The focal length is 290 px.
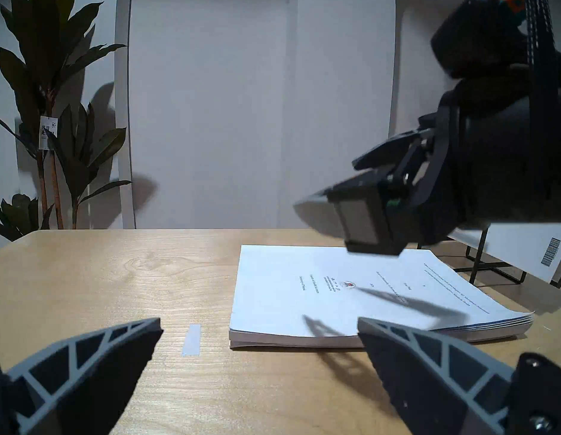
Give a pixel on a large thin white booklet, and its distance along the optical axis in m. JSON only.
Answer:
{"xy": [303, 298], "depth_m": 0.293}

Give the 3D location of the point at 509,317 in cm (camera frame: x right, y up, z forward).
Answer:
(22.6, -9.4, 25.5)

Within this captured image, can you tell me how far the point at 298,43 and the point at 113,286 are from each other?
1.334 m

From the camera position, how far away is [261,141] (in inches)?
60.12

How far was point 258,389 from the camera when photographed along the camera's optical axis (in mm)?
190

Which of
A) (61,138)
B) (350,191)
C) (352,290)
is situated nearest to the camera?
(350,191)

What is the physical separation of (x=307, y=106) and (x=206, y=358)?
1.321 m

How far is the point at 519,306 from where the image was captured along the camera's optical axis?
31.6 centimetres

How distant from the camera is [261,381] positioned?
0.645 feet

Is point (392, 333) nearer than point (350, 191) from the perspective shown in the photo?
Yes

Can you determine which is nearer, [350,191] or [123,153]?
[350,191]

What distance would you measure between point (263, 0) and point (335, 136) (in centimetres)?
77.2

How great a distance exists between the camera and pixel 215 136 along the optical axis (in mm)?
1480

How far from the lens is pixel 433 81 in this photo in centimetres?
165.2

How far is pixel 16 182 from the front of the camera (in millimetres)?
1285

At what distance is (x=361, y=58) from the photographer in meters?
1.359

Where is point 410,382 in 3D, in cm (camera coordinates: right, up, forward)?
(3.8, -4.6, 7.6)

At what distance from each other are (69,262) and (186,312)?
0.234 metres
